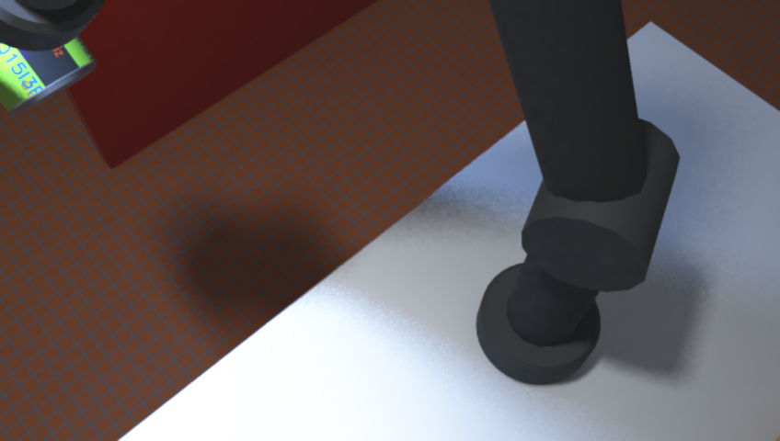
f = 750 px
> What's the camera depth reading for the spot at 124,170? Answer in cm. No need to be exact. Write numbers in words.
one hundred fifty-two centimetres
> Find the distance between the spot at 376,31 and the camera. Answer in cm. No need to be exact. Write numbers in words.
one hundred seventy-three centimetres
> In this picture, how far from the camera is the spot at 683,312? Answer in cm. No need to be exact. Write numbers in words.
sixty-one centimetres
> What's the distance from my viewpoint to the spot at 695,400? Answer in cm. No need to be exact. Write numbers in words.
fifty-seven centimetres
